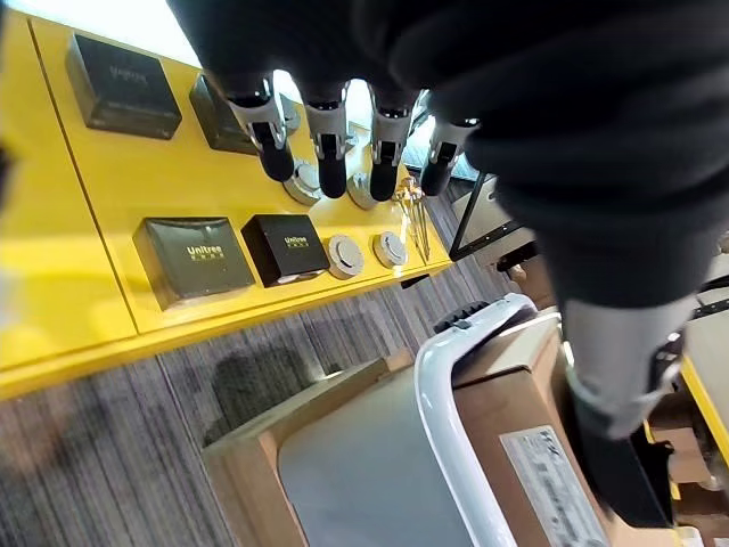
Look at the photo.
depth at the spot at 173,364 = 0.71 meters
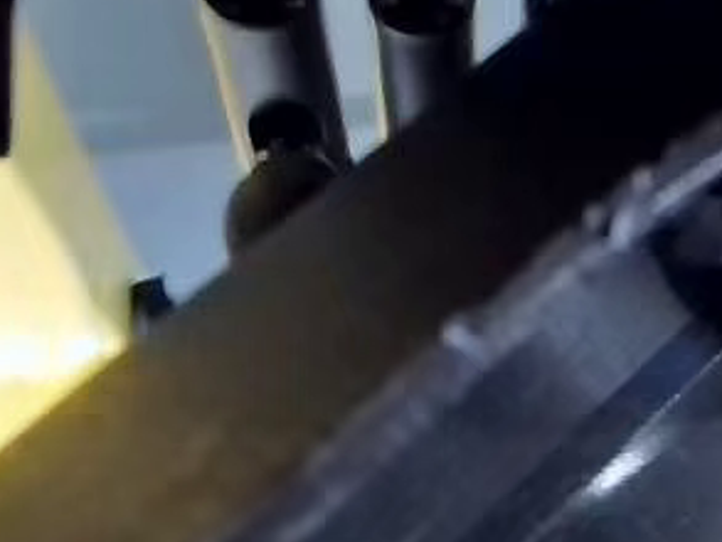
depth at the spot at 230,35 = 0.13 meters
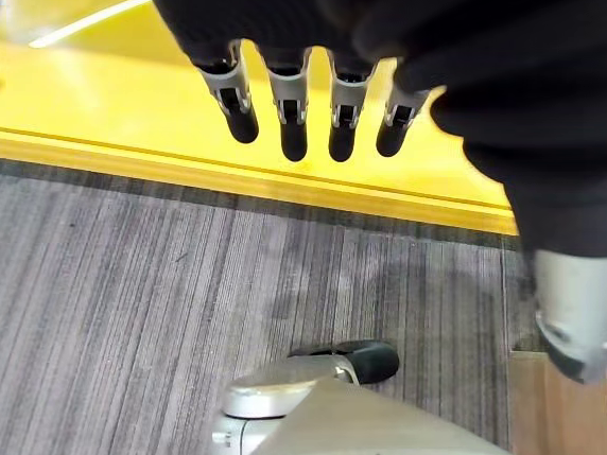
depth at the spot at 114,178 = 0.67 meters
